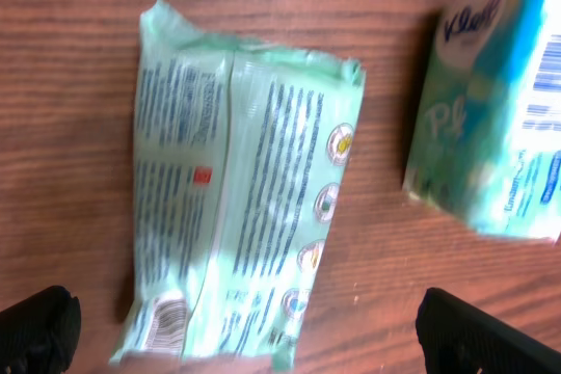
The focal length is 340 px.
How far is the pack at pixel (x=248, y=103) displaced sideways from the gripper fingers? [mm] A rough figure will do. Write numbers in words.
Four millimetres to the right.

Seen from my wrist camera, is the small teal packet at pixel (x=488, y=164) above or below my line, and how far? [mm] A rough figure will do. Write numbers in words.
Thirty-six millimetres up.

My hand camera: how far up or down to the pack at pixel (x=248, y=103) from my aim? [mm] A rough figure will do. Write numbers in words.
Fifty millimetres up.

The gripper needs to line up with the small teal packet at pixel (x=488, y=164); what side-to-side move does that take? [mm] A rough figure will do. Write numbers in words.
Seventy-two millimetres to the right.

